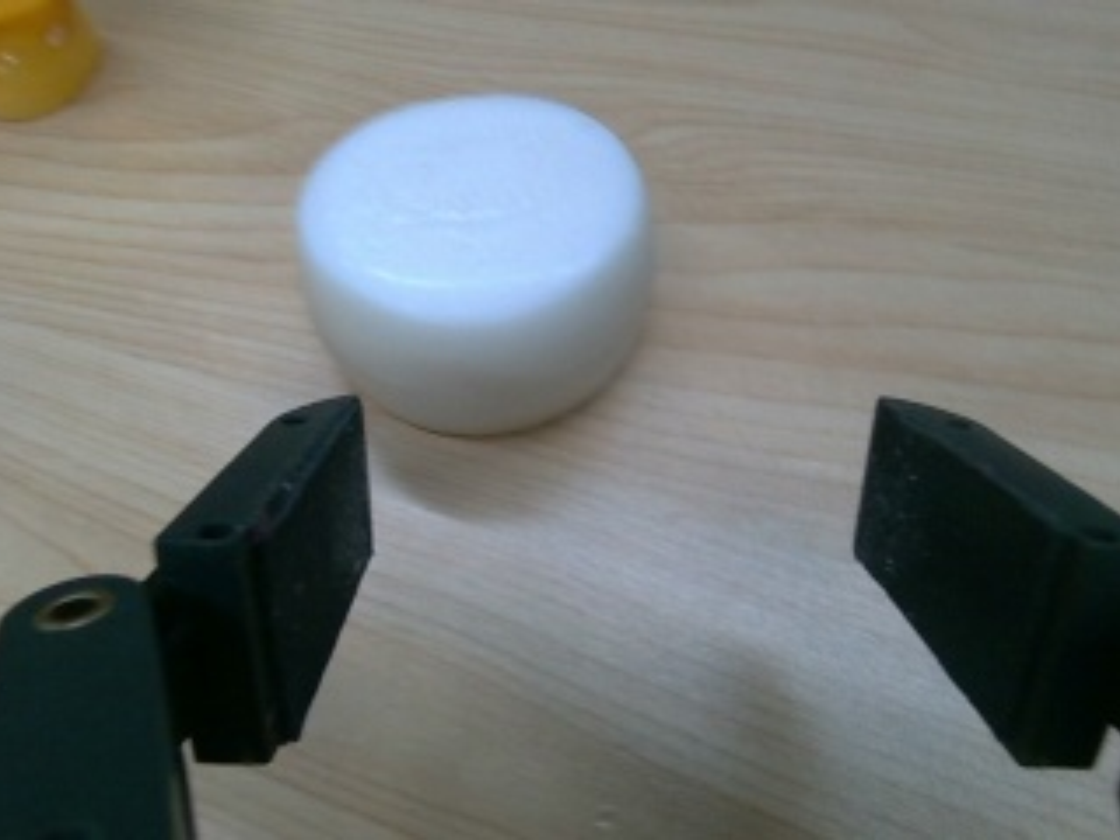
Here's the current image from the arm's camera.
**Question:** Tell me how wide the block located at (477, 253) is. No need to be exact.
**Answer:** 6 cm

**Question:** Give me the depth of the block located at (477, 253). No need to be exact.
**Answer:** 13 cm

